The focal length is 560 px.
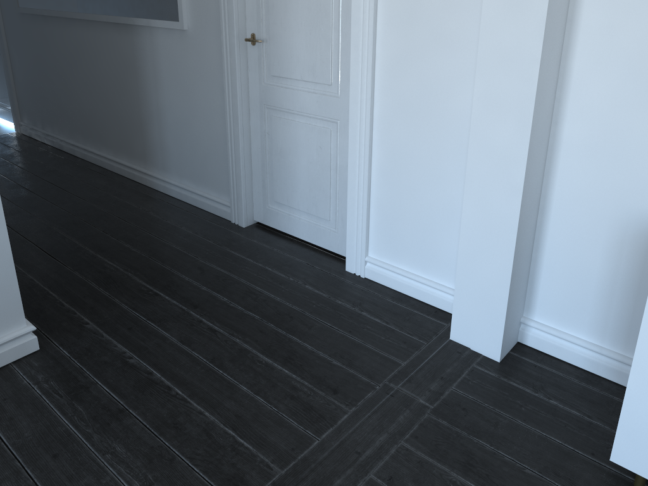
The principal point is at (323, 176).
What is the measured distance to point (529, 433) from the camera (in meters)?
1.89

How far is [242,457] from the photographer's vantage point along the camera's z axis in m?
1.78

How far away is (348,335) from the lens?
240 cm

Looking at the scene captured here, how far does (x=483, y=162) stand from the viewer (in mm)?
2058

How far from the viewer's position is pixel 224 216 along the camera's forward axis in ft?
11.6

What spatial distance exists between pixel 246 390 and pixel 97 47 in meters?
2.99

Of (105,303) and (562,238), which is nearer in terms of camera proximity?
(562,238)

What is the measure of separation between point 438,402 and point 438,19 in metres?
1.47

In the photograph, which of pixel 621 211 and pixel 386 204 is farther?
pixel 386 204

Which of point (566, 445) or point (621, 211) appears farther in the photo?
point (621, 211)

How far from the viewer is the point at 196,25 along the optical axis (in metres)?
3.27

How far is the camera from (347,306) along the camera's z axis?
2.60m

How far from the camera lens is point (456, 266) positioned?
8.18 ft

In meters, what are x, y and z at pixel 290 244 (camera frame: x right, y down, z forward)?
(-0.19, 0.39, 3.20)

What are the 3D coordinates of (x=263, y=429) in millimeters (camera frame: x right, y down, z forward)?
(-205, 859, 1894)

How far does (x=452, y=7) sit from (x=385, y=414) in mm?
1549

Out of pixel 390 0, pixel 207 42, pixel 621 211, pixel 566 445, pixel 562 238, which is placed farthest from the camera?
pixel 207 42

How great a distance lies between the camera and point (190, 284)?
2.78 m

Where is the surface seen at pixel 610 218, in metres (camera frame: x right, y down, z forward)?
(1.03, 0.15, 2.00)

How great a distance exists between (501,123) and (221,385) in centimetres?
141

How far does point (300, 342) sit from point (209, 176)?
1.54m

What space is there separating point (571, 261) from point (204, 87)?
224 centimetres

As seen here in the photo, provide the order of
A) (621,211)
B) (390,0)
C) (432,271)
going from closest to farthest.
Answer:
(621,211) → (390,0) → (432,271)
